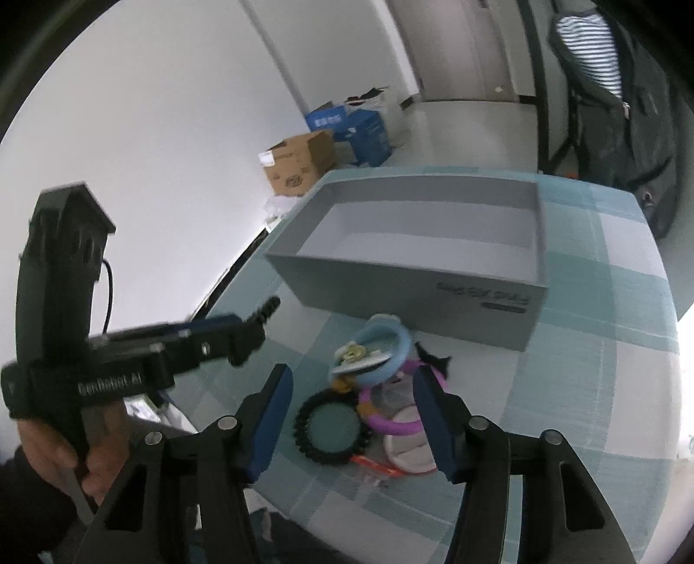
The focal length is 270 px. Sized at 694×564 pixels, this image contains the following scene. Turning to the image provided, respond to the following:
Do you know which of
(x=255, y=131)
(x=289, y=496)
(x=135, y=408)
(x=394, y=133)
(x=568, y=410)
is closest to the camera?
(x=568, y=410)

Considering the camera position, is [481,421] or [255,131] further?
[255,131]

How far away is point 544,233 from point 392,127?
1.46 metres

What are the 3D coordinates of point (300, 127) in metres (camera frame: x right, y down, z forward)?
(-0.262, -0.843, 1.089)

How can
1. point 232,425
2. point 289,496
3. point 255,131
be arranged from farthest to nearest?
1. point 255,131
2. point 289,496
3. point 232,425

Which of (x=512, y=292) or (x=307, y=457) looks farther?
(x=307, y=457)

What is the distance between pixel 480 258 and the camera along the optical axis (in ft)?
0.63

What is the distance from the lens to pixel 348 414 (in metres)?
0.16

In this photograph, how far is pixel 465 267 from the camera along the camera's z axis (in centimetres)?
19.2

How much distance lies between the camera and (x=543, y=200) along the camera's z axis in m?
0.21

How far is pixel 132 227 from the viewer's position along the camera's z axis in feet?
2.15

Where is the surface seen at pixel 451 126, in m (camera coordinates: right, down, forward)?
(0.619, -1.115, 1.365)

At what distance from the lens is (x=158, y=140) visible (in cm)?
62.0

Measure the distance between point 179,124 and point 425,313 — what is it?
106.4 cm

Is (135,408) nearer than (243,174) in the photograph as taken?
Yes

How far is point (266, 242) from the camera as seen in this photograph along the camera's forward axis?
31.9cm

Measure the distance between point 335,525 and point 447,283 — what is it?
5.88 inches

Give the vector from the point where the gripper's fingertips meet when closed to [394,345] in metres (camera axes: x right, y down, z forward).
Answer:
(0.022, -0.011, 0.020)

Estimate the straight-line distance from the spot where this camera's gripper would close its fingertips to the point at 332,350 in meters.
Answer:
0.07

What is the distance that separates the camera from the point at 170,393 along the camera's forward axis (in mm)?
219

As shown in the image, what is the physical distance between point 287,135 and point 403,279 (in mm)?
1228

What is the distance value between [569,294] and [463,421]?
0.483 feet

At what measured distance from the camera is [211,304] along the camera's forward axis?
3.121 feet

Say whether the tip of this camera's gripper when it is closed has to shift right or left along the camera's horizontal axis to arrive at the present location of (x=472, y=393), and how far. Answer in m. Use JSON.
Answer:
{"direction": "right", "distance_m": 0.068}

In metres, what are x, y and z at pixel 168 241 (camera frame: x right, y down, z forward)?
(-0.679, -0.215, 0.788)

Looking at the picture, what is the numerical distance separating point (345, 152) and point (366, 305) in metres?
1.23

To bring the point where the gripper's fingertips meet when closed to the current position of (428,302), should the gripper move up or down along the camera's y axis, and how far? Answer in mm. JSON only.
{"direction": "up", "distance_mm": 35}
